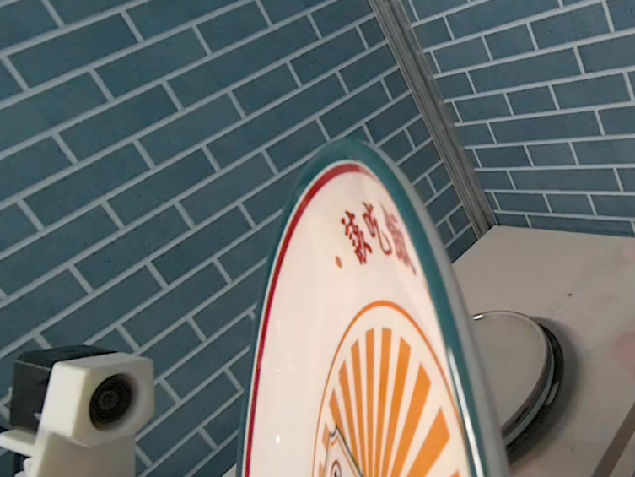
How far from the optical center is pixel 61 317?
2.538ft

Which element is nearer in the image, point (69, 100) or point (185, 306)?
point (69, 100)

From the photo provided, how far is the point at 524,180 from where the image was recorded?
871 millimetres

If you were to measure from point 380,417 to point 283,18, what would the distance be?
778 millimetres

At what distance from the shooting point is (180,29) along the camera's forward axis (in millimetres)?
802

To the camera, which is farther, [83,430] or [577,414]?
[577,414]

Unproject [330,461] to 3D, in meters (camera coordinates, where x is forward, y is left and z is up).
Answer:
(0.188, -0.006, -0.066)

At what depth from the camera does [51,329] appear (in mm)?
771

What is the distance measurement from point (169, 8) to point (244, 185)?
0.730 feet

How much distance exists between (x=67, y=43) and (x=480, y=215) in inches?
24.52

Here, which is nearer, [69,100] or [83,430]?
[83,430]

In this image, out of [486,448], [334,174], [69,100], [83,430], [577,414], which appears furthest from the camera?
[69,100]

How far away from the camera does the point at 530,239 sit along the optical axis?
0.85 metres

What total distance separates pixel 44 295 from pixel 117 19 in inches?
12.09

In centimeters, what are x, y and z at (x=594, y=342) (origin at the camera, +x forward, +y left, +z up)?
(58.1, -30.6, -11.2)

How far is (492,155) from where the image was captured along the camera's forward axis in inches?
35.73

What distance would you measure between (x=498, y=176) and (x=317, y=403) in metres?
0.80

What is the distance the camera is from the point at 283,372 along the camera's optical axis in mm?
211

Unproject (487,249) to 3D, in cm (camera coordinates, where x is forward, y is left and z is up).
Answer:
(90.0, -27.6, -2.0)

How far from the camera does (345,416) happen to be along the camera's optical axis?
177mm

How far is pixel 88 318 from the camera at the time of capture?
784mm

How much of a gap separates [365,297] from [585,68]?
0.63 meters

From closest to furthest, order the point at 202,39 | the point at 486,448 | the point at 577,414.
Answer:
the point at 486,448, the point at 577,414, the point at 202,39
